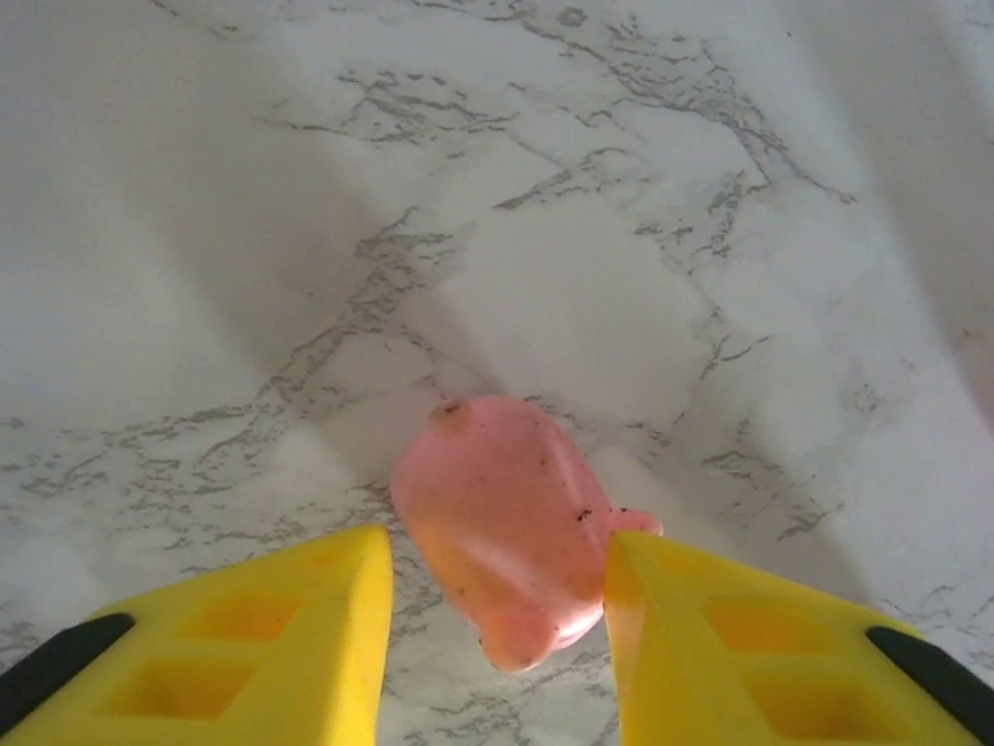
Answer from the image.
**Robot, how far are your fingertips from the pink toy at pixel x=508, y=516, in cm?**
About 1.4 cm.

